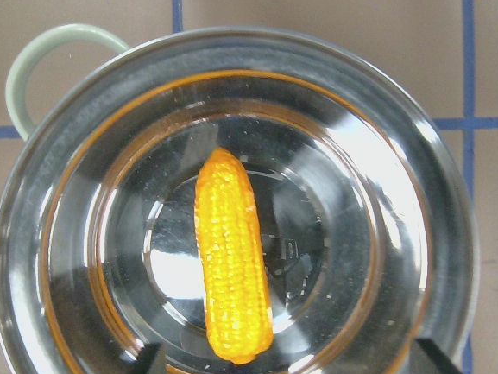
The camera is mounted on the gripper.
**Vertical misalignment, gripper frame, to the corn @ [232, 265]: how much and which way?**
Up by 0.4 inches

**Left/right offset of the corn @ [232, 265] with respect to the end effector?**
Left by 1.1 inches

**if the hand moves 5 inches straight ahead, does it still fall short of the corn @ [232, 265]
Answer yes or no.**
No

